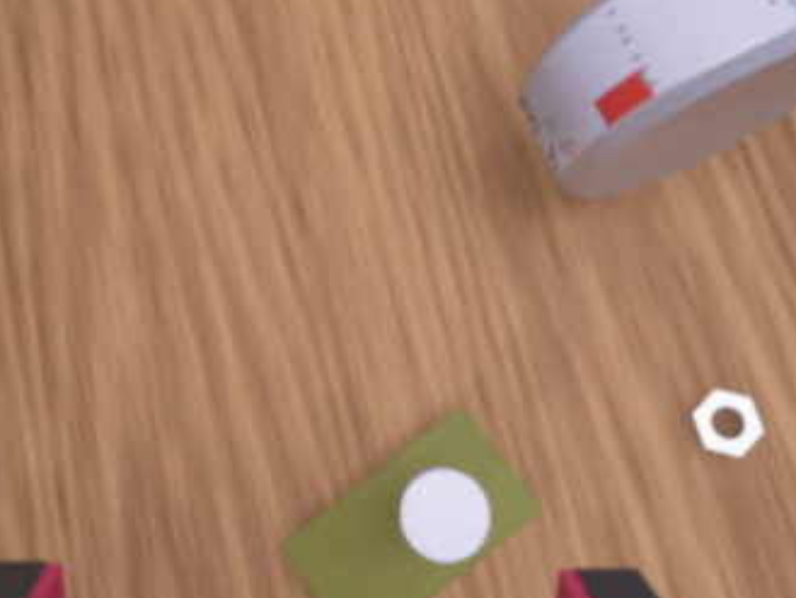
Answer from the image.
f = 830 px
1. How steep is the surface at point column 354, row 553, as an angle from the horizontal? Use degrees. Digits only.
0
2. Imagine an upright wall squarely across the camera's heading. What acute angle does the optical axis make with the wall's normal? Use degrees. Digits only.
79
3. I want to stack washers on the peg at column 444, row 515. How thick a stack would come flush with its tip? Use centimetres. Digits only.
6.3
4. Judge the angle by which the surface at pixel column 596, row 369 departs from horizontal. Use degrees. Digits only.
0
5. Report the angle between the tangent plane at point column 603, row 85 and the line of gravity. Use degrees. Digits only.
40
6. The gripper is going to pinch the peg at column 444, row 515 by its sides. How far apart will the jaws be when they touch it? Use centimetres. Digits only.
1.8
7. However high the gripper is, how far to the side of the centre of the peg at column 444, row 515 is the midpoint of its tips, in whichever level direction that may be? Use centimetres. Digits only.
2.3
